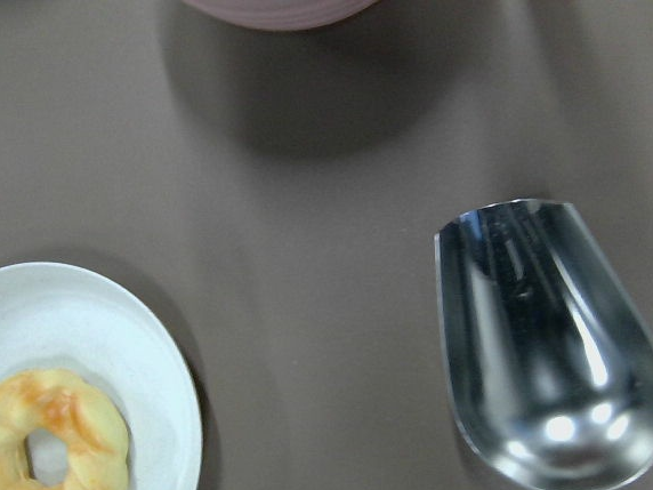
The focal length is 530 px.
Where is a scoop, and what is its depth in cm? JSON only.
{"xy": [558, 371], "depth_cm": 26.7}
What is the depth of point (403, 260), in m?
0.307
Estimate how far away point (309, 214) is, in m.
0.318
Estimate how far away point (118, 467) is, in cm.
31.2
